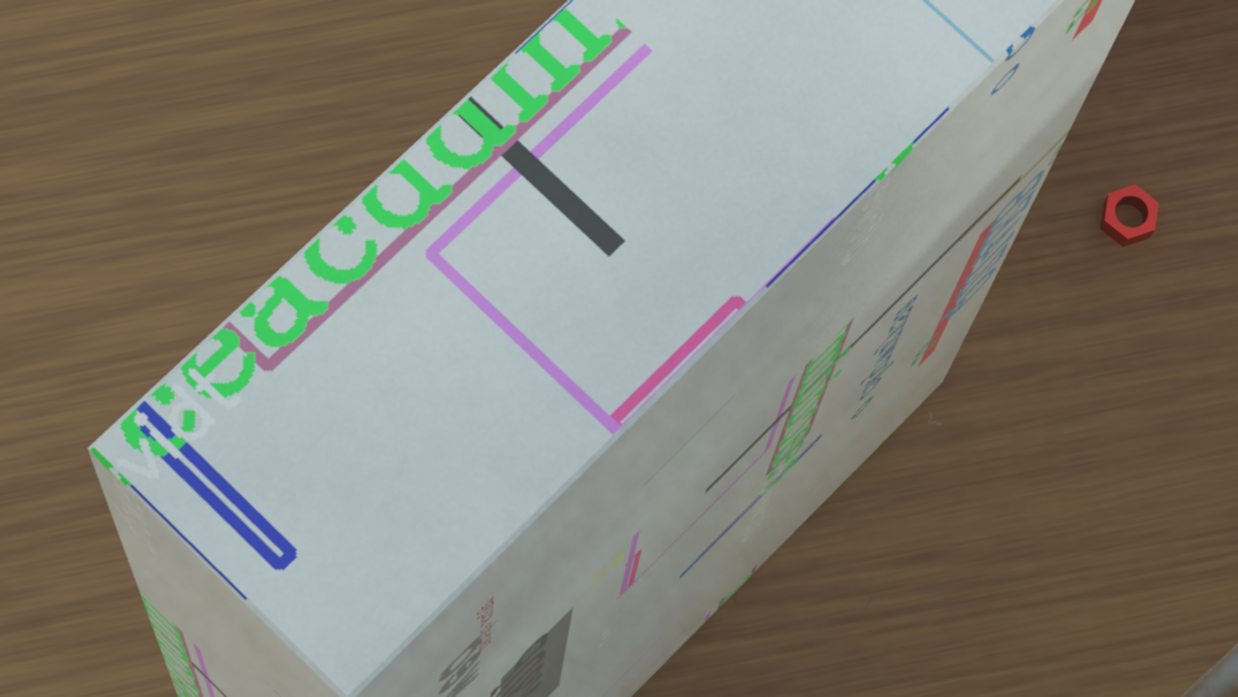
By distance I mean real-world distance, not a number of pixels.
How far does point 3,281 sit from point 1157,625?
29.8 centimetres

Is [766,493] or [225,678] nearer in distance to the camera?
[225,678]

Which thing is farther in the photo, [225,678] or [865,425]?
[865,425]

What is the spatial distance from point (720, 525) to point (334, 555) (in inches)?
7.96

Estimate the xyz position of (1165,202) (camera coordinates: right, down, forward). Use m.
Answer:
(0.139, -0.037, 0.866)

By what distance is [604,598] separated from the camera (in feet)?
2.14

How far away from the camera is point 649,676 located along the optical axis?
2.687 feet

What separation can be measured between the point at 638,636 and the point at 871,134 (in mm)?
224

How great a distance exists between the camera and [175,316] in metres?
0.84

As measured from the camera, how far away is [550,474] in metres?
0.52

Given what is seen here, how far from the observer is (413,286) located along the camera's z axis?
53.1 centimetres

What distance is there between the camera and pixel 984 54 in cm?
54.8

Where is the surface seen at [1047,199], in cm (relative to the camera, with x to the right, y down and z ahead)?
(10.9, -3.8, 86.5)

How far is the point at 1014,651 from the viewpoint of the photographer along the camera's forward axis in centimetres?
83.0

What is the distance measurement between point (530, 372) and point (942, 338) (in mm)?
263

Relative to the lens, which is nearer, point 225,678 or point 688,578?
point 225,678

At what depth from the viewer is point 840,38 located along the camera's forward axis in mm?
547
